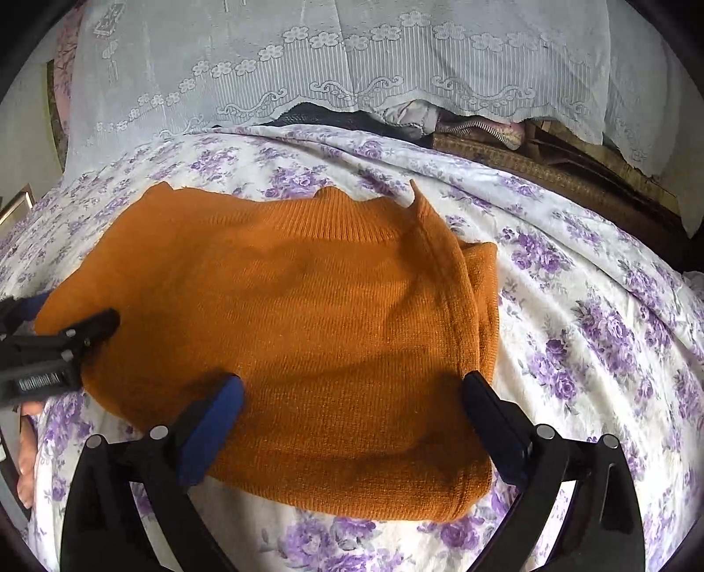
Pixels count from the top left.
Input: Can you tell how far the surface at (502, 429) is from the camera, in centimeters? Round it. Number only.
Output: 7
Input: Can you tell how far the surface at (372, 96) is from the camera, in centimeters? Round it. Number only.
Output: 38
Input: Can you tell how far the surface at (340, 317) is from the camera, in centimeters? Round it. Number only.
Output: 13
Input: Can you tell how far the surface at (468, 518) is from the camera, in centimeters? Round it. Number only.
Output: 7
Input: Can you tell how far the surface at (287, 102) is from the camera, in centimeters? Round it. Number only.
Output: 42
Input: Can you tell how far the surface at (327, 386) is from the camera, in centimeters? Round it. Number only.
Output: 11
